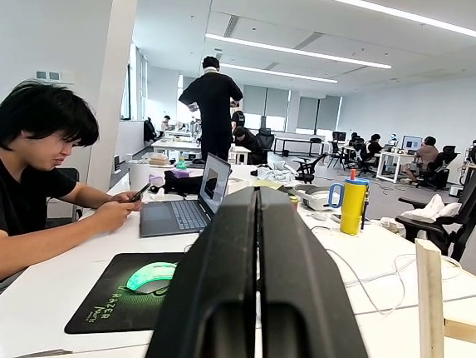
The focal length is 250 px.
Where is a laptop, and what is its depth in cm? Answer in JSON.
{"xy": [164, 218], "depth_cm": 92.9}
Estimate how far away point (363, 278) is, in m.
0.67
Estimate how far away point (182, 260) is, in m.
0.07
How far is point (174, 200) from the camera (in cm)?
115.0
